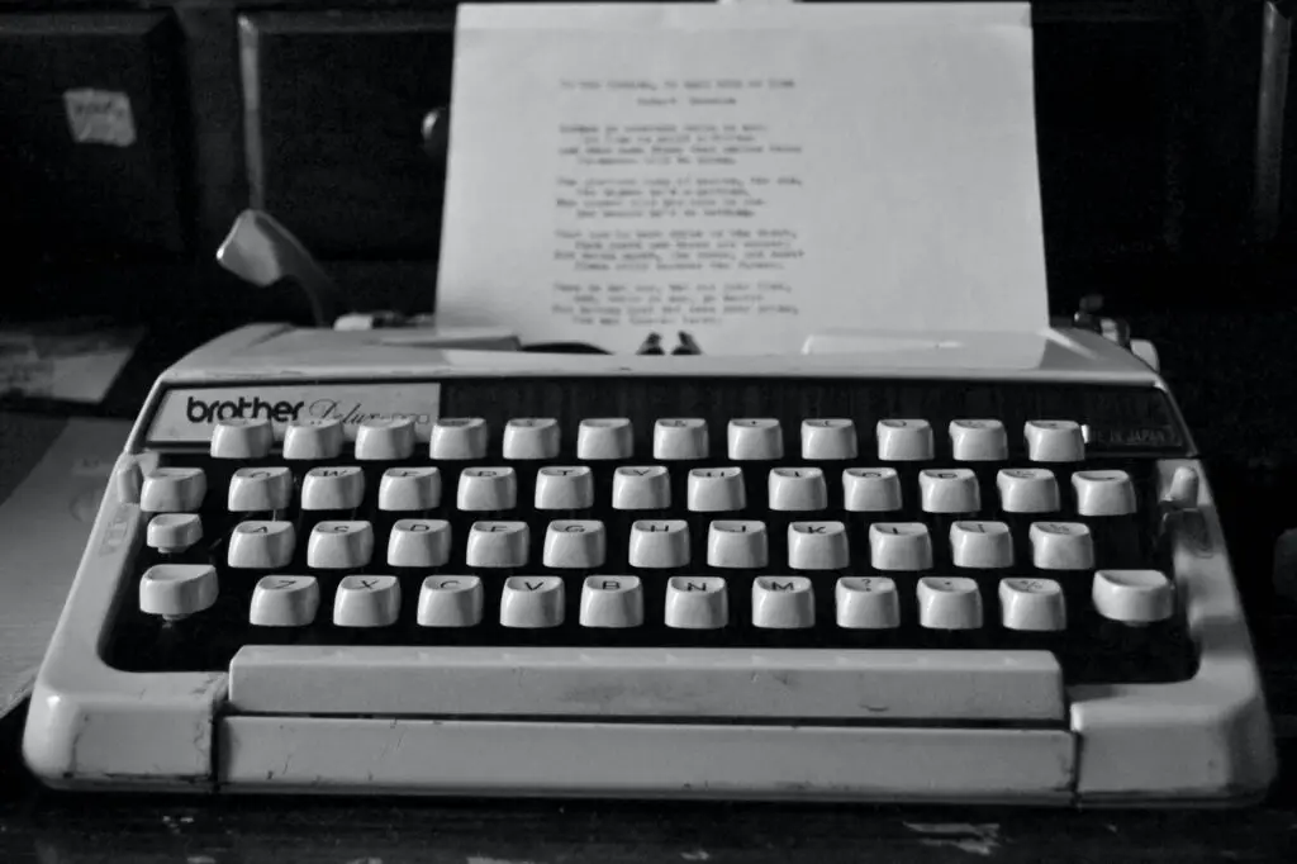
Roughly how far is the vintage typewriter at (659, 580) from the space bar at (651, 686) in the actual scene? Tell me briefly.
Just about 6.1 cm.

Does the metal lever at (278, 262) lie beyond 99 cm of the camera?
No

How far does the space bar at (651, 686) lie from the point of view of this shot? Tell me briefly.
Estimated at 42.0 cm.

